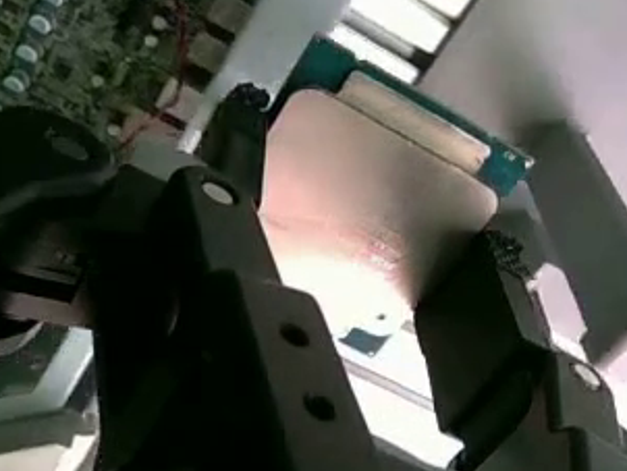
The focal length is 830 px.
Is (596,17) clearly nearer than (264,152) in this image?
No

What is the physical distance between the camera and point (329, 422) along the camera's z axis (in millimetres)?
76

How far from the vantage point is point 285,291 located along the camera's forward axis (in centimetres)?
9.2

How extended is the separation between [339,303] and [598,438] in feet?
0.212

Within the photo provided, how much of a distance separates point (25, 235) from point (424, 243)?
0.250ft

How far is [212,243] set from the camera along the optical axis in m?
0.098

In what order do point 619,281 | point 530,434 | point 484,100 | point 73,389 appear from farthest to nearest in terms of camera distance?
point 484,100 > point 619,281 > point 73,389 > point 530,434

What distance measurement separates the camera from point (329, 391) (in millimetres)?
80

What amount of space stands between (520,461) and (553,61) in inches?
10.60

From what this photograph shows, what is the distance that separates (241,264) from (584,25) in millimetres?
283

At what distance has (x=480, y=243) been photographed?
0.489 feet

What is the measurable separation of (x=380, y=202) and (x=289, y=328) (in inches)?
2.48

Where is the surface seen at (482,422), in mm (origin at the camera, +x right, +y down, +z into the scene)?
(26, 29, 129)

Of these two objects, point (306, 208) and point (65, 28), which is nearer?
point (306, 208)

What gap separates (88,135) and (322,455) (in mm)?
59

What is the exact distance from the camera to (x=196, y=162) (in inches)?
4.83

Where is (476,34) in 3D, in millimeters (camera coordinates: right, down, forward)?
(67, -82, 341)

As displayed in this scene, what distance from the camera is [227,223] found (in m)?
0.105

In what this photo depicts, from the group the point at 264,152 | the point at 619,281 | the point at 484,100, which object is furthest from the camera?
the point at 484,100

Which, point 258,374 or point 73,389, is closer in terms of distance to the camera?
point 258,374

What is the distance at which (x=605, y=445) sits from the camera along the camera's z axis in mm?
99

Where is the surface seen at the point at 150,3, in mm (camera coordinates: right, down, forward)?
(-63, -89, 318)

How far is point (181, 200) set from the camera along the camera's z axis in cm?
10.6
